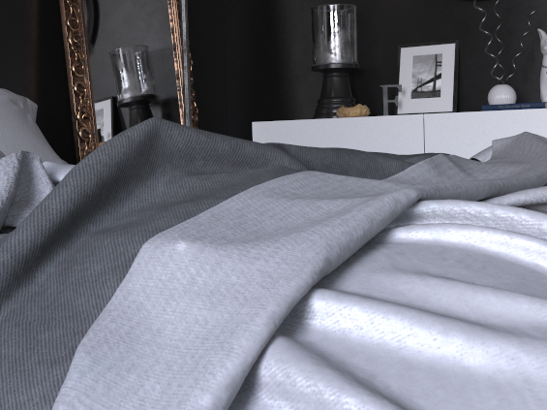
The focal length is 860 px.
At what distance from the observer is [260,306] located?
0.79 meters

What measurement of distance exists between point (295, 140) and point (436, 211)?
131 inches

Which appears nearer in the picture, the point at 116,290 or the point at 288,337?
the point at 288,337

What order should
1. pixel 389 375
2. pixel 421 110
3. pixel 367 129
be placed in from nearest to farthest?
pixel 389 375 < pixel 367 129 < pixel 421 110

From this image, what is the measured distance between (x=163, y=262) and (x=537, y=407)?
1.28 feet

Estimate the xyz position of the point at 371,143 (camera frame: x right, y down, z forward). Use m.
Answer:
(0.47, -0.30, 4.16)

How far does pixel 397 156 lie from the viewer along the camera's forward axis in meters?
2.03

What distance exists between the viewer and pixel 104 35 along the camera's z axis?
160 inches

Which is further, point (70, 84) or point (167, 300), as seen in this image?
point (70, 84)

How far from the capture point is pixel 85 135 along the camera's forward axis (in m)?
3.89

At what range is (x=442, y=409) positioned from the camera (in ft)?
2.32

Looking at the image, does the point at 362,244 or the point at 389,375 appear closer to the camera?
the point at 389,375

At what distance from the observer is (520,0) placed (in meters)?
4.41

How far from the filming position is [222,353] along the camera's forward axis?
0.75m

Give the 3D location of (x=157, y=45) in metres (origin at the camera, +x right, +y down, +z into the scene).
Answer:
(-0.61, -0.83, 4.45)

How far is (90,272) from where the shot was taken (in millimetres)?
955

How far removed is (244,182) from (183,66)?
8.59 feet

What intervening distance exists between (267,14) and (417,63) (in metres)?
1.01

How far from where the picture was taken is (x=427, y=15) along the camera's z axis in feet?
15.2

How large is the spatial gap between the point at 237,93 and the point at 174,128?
4092mm

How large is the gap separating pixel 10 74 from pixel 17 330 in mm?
2968

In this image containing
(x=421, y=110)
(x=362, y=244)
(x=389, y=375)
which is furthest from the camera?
(x=421, y=110)

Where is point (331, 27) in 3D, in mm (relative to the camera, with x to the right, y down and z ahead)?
(313, -954, 4595)
